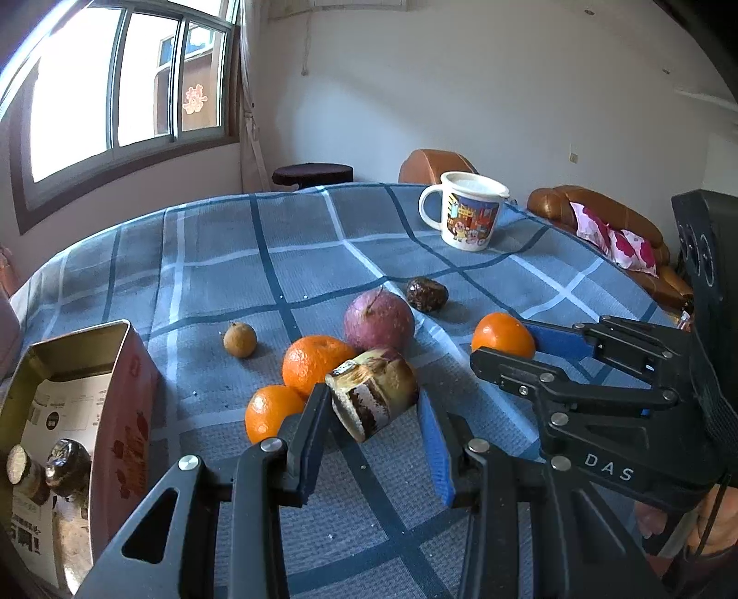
> I'm trying to tell which is farther from the camera, the orange @ (498, 331) or the dark wrinkled fruit @ (426, 294).
The dark wrinkled fruit
> Distance of the small tan fruit @ (239, 340) from the lens? A rough figure will do.
18cm
> How wide do my fingers need to spread to hold the dark wrinkled fruit @ (426, 294)? A rough figure will do.
4cm
> Estimate the real-world distance between the dark wrinkled fruit @ (426, 294) and the orange @ (498, 331). A rough figure will do.
11cm
> please estimate depth for the cartoon mug @ (473, 198)
A rough figure will do.
32cm
